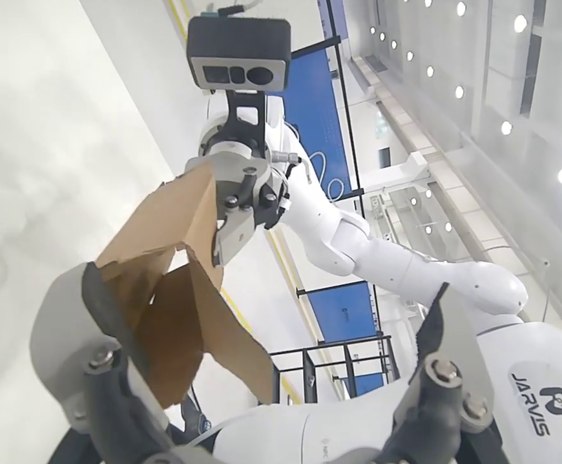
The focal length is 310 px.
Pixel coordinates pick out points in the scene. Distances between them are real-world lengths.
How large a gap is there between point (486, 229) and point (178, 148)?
485.9 centimetres

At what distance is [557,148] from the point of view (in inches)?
148.67

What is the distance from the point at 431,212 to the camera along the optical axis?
5.95 m

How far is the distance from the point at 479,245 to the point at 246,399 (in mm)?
4404

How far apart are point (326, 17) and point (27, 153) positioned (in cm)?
285.4

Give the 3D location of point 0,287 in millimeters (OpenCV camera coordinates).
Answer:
(-265, 51, 274)

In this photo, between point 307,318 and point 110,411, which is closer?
point 110,411

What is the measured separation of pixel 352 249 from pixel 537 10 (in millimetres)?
4967

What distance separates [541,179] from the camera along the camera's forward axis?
4080mm

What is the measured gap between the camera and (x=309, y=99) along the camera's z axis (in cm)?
298.2

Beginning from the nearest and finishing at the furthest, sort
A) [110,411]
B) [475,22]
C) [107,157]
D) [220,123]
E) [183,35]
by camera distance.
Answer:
[110,411]
[220,123]
[107,157]
[183,35]
[475,22]

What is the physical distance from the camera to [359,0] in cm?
638.4

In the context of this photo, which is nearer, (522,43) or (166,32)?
(166,32)

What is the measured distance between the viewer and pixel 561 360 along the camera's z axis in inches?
13.29

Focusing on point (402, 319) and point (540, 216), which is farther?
point (402, 319)

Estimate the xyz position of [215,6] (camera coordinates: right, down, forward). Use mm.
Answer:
(-516, -1773, 2583)

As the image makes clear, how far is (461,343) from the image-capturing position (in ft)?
0.29

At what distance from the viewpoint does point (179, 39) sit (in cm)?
253.0

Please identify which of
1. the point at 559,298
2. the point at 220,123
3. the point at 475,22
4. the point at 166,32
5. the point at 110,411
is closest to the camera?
the point at 110,411

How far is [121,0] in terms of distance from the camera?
1815mm

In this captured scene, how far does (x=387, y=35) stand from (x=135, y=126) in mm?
7554

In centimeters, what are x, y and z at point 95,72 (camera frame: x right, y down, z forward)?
(-28.7, -24.8, 49.6)

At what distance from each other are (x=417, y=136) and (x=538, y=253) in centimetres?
312.1
